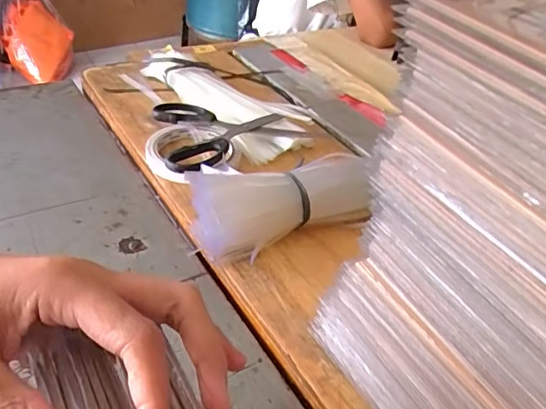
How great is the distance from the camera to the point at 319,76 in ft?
2.297

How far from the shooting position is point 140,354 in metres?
0.165

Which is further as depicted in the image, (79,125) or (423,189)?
(79,125)

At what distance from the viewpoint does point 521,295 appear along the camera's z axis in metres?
0.204

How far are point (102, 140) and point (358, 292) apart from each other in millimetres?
365

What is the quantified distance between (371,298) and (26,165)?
378 millimetres

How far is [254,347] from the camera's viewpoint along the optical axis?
36.0cm

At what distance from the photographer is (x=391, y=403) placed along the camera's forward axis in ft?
1.002

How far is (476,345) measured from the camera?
9.72 inches

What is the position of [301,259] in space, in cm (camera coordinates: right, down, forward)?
(2.5, 4.7, 42.6)

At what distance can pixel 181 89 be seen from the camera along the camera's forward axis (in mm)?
632

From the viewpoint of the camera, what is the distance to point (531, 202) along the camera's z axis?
19.4 cm

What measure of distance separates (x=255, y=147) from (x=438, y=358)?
1.071ft

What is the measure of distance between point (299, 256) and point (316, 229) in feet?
0.111

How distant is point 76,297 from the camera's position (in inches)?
6.85

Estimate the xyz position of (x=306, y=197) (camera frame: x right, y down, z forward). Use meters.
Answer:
(0.028, -0.006, 0.430)

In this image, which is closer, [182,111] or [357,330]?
[357,330]

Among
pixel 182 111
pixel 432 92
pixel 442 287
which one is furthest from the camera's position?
pixel 182 111

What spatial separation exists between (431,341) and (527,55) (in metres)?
0.159

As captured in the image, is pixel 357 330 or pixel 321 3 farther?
pixel 321 3

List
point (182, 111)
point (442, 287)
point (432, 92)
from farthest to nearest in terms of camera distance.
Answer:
1. point (182, 111)
2. point (442, 287)
3. point (432, 92)

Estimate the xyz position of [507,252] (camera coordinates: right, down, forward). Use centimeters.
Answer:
(9.6, 2.0, 20.6)

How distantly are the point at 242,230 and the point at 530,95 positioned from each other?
252 millimetres
